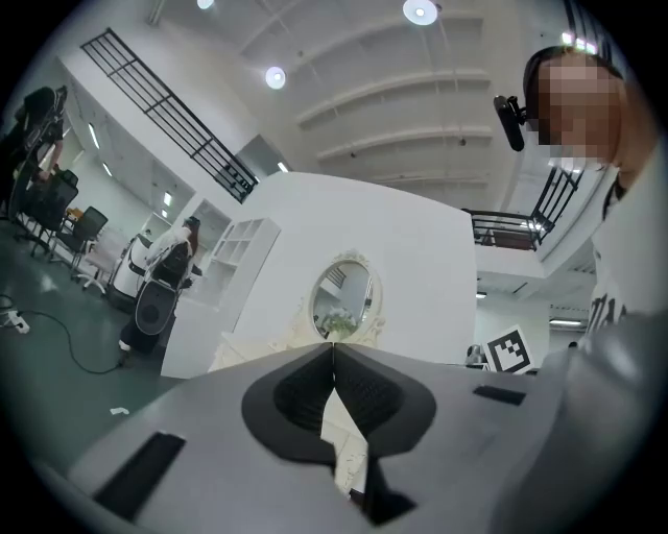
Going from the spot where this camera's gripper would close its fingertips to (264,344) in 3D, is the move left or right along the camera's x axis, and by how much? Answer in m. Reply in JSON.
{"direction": "left", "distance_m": 0.497}

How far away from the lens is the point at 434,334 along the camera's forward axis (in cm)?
72.9

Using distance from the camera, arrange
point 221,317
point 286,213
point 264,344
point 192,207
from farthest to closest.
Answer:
point 192,207
point 286,213
point 221,317
point 264,344

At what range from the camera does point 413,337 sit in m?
0.771

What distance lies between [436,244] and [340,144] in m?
5.559

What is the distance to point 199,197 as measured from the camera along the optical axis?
2455 mm

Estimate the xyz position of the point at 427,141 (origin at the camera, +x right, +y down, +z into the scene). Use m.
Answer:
(2.855, -3.823, 3.627)

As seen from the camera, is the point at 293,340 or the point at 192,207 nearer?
the point at 293,340

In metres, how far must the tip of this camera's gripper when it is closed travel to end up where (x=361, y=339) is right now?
0.848

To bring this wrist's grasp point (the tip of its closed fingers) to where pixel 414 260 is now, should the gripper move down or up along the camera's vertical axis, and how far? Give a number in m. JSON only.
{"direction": "up", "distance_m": 0.095}

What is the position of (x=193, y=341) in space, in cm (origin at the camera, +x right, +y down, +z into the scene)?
(-127.8, 68.8, 107.9)

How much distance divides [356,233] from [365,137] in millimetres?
4964

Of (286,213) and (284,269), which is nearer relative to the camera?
(284,269)

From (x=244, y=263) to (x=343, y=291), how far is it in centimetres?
108.6

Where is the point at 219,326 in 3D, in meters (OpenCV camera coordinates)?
(-1.117, 0.595, 1.299)

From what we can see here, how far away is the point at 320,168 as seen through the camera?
5.699m

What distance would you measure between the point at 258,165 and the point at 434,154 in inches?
221.14

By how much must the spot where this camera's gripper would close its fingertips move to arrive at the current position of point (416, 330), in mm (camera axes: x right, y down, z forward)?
(454, 300, 671)

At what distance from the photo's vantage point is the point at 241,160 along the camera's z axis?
374.6cm

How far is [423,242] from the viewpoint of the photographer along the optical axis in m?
1.007

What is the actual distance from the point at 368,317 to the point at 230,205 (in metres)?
3.766

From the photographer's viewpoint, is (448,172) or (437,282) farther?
(448,172)

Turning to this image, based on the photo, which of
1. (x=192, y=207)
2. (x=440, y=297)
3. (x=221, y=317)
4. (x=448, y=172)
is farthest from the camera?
(x=448, y=172)

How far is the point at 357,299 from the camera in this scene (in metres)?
1.016

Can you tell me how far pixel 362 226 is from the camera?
131.0cm

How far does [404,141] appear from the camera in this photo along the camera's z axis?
3905 mm

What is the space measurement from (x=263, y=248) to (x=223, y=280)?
32.10 inches
